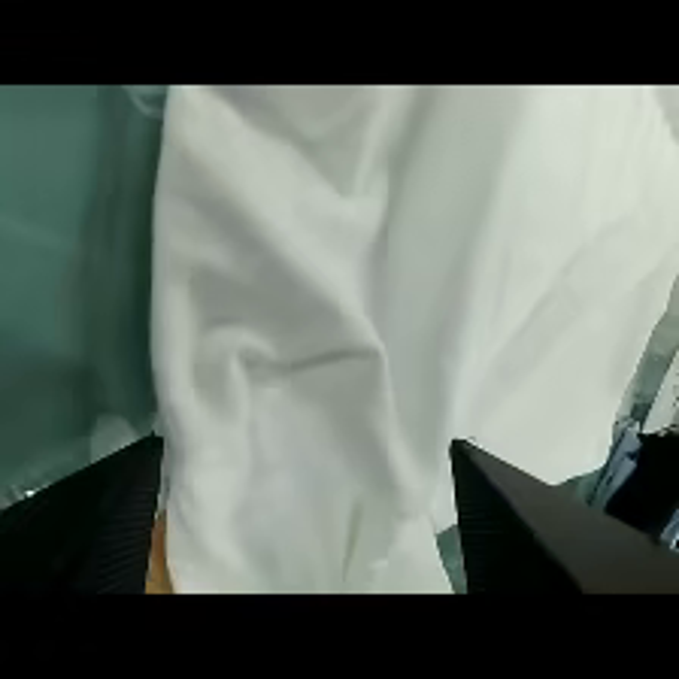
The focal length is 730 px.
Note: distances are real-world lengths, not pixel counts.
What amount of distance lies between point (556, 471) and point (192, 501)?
43.1 centimetres

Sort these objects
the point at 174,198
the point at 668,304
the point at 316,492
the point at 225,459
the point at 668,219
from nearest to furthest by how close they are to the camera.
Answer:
1. the point at 174,198
2. the point at 225,459
3. the point at 316,492
4. the point at 668,219
5. the point at 668,304

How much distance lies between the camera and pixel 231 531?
23.9 cm

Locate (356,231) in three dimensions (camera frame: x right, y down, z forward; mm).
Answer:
(13, -38, 234)

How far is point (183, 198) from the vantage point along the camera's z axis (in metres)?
0.17

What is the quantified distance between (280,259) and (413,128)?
70mm

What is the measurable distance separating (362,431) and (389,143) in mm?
109

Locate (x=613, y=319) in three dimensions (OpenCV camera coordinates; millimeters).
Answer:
(218, -23, 535)

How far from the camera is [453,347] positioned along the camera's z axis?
32.2cm

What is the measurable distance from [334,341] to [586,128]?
0.20 metres

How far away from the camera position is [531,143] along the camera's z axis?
0.31 metres

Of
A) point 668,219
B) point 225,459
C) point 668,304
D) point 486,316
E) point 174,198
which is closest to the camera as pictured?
point 174,198

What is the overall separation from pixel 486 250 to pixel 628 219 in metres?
0.21

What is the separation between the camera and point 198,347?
7.67 inches

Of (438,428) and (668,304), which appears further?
(668,304)

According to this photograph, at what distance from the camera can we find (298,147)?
0.20 meters

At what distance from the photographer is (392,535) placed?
0.33 m

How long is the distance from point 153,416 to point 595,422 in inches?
19.96

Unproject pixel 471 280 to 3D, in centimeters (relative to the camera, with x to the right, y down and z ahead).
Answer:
(6.7, -3.1, 31.3)

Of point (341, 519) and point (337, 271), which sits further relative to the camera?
point (341, 519)

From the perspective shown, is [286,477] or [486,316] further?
[486,316]

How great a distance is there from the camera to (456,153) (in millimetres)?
265

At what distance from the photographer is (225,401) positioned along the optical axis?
210 mm
